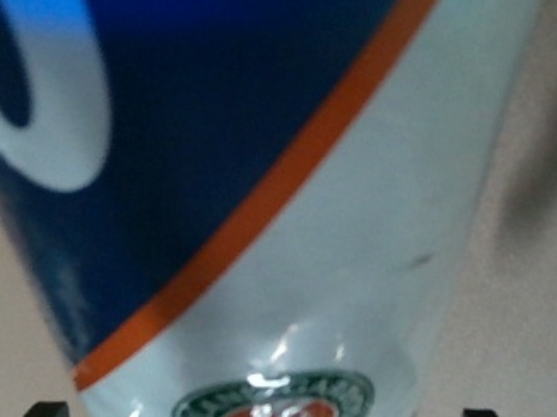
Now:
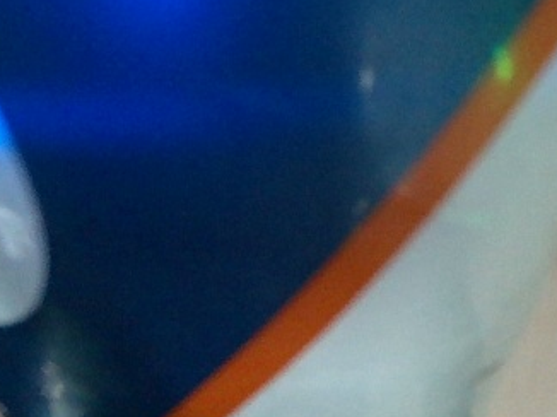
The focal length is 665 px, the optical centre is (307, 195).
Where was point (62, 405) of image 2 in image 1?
moved
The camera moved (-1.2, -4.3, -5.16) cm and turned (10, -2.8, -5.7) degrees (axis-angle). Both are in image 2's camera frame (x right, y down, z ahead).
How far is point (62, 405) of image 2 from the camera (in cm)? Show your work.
Match in image 1: it moved, so can't triangulate
Estimated depth ≈ 13.4 cm
